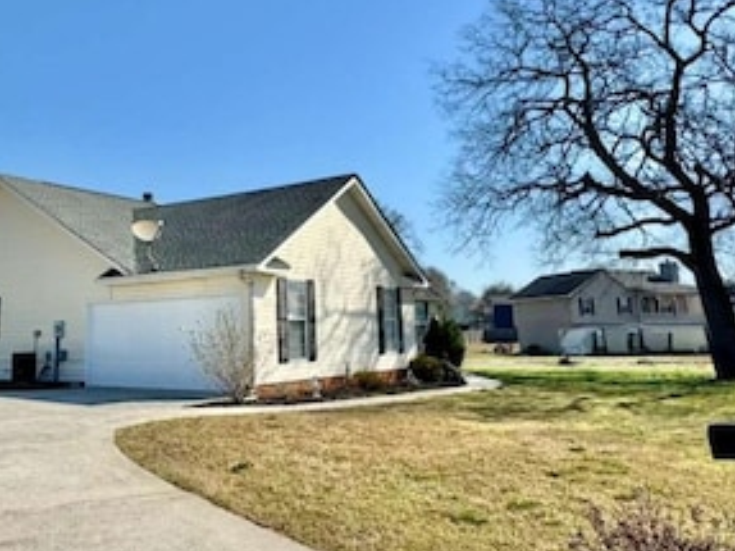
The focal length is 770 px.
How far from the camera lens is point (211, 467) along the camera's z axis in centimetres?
867

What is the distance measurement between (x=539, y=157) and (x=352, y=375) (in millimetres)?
9695

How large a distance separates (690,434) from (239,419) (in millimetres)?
7184

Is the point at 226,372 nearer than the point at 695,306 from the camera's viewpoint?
Yes

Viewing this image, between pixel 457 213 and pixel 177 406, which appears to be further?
pixel 457 213

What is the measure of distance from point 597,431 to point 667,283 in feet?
178

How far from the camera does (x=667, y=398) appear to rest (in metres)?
19.4

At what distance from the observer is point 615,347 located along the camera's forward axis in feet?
184

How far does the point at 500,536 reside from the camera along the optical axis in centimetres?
631

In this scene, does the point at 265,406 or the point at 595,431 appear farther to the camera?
the point at 265,406

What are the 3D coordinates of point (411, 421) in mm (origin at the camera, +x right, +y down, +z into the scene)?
(641, 2459, 13696)

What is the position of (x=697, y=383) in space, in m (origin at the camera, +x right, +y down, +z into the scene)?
(9.01, 2.89, 23.37)

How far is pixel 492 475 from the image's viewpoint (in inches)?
346

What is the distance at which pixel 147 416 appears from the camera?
1296 centimetres

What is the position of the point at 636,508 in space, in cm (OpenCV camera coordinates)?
(226, 199, 730)

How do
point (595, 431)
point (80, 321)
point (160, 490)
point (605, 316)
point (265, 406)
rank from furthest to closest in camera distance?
point (605, 316) > point (80, 321) > point (265, 406) > point (595, 431) > point (160, 490)

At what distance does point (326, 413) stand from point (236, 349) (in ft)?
8.95

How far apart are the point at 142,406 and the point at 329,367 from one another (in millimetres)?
6385

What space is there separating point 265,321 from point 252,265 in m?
1.40

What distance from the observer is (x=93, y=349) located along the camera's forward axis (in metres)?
18.8

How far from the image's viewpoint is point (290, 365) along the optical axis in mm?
18615

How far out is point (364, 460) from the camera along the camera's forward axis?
375 inches

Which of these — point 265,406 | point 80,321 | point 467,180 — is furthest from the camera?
point 467,180
